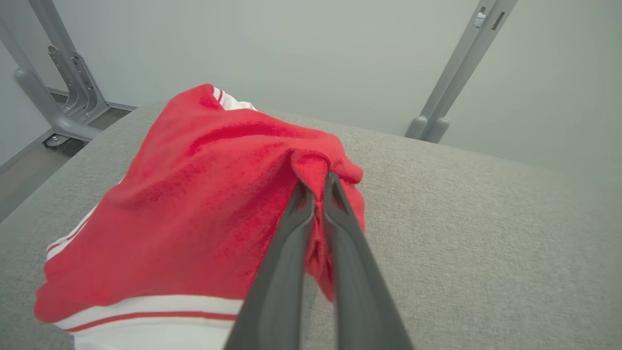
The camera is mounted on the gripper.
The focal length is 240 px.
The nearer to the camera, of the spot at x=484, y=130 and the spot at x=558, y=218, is the spot at x=558, y=218.
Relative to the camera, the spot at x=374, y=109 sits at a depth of 63 centimeters.
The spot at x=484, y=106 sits 58 centimeters from the camera.
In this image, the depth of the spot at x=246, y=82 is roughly 64 centimeters.
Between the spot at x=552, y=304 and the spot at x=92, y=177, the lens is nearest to the spot at x=552, y=304.
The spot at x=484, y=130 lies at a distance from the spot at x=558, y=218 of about 43 centimeters.
